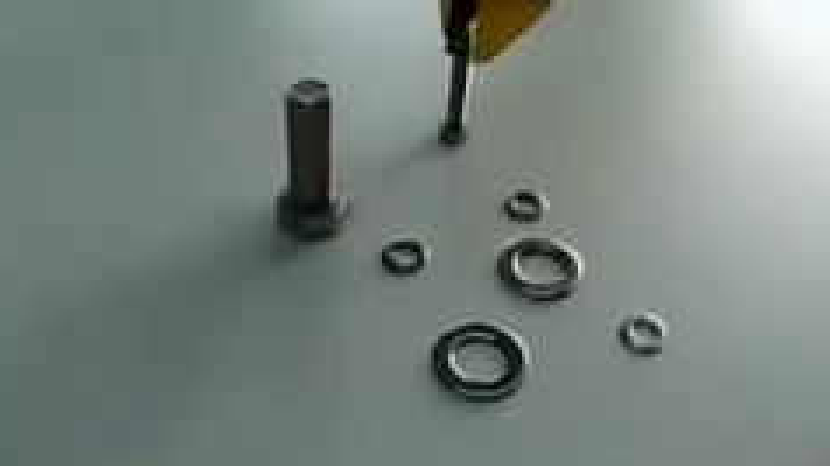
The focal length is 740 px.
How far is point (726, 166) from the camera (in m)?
0.39
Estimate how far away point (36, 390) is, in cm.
24.0
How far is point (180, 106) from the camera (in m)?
0.40
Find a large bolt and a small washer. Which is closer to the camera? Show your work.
Large bolt: pixel (313, 204), depth ≈ 31.7 cm
Small washer: pixel (474, 334), depth ≈ 28.2 cm
Compare the depths: 28.2 < 31.7
Closer to the camera: small washer
